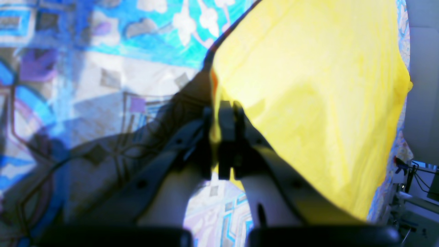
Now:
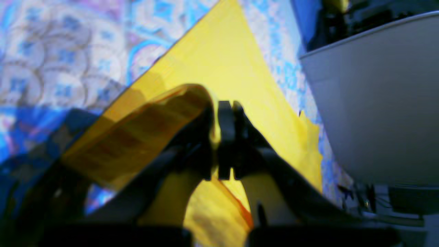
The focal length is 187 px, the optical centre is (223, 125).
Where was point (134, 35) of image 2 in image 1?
out of view
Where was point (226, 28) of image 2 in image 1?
out of view
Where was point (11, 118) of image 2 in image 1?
out of view
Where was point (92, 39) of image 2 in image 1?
out of view
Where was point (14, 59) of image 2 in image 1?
out of view
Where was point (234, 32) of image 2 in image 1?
out of view
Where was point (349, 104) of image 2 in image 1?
out of view
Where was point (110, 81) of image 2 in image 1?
out of view
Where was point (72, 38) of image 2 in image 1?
out of view
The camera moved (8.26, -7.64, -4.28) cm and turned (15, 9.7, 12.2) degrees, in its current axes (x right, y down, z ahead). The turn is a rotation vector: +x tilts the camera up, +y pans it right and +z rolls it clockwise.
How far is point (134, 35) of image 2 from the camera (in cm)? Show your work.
Same point in image 1: out of view, so can't triangulate
Depth ≈ 21.1 cm
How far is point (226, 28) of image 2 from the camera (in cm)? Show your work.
Same point in image 1: out of view, so can't triangulate
Depth ≈ 35.4 cm
